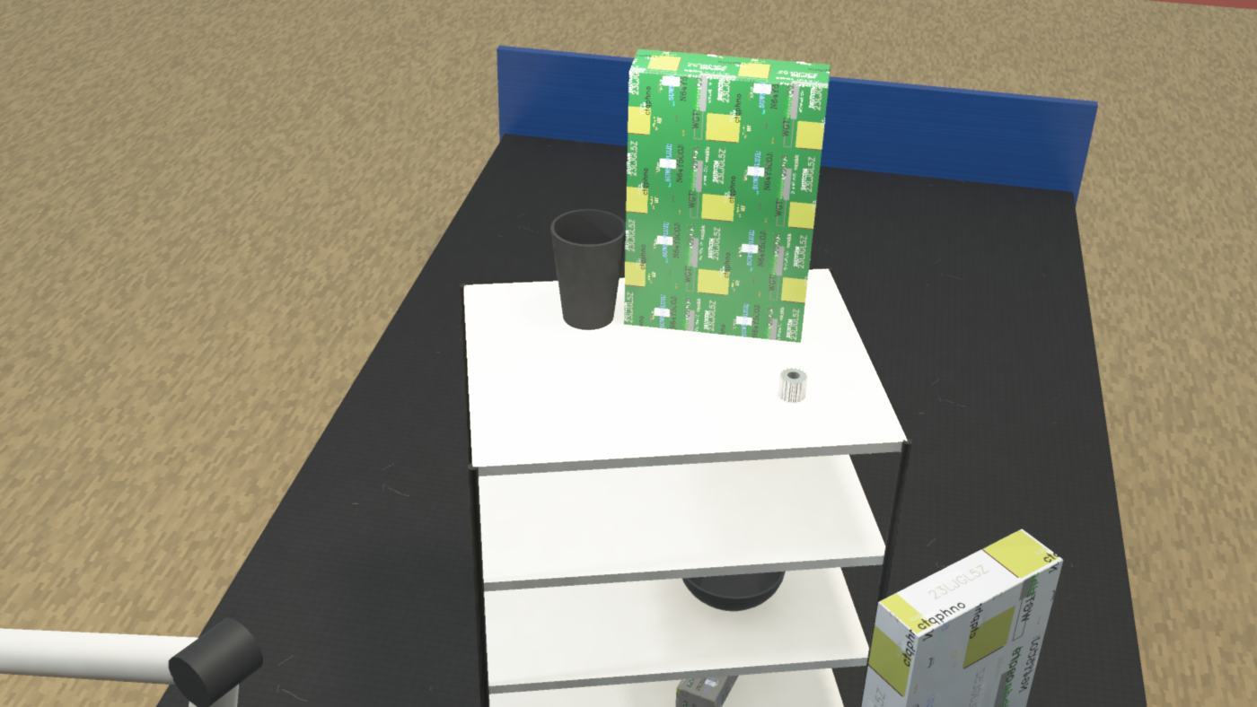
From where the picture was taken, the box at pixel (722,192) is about 4.5 feet away.
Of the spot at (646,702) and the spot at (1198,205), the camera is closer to the spot at (646,702).
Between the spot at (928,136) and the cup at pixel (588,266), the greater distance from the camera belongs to the spot at (928,136).
